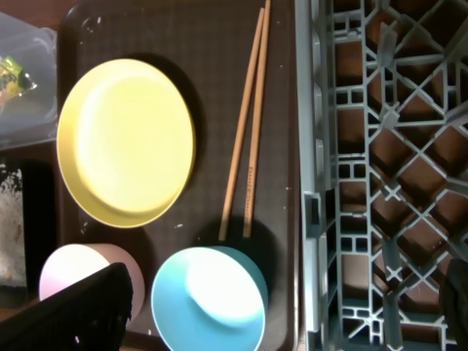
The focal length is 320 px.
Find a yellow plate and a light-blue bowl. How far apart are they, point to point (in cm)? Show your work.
Yellow plate: pixel (126, 133), depth ≈ 36.5 cm
Light-blue bowl: pixel (209, 289), depth ≈ 34.0 cm
Difference in the image plane ≈ 19.9 cm
Depth difference = 36.5 - 34.0 = 2.5 cm
Distance = √(difference in the image plane² + depth difference²) = √(19.9² + 2.5²) = 20.1 cm
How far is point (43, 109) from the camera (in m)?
0.370
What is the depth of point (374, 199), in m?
0.290
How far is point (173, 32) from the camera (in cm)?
34.4
